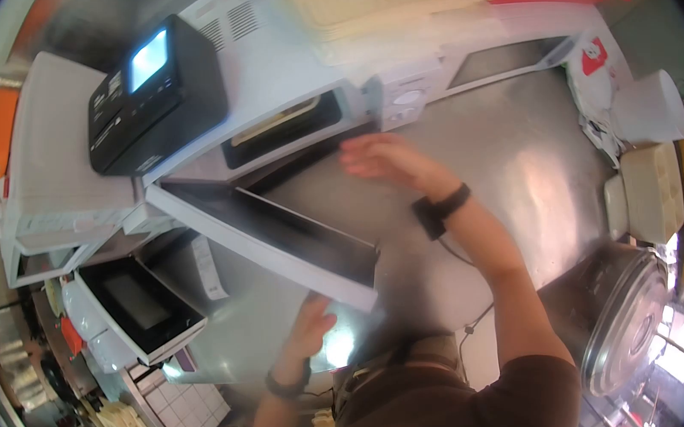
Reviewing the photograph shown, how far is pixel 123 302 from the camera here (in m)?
0.453

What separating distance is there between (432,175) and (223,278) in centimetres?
54.7

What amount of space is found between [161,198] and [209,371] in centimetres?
60.2

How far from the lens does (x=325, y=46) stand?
0.260m

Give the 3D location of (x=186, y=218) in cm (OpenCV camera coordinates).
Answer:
(-20.6, 0.6, 30.6)

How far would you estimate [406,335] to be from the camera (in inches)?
20.94

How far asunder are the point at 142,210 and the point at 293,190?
1.053ft

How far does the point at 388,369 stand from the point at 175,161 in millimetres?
485

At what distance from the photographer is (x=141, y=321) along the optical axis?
0.431 meters

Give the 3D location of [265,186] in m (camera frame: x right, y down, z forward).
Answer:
(-0.169, -0.061, 0.560)

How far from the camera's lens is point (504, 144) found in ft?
1.585

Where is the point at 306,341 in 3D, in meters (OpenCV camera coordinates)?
(-0.046, 0.166, 0.310)

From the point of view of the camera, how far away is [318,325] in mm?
314

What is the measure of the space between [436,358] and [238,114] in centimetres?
51.6

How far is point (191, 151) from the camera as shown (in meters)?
0.296

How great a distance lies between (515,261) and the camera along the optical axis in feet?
0.982

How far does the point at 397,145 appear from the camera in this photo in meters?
0.365
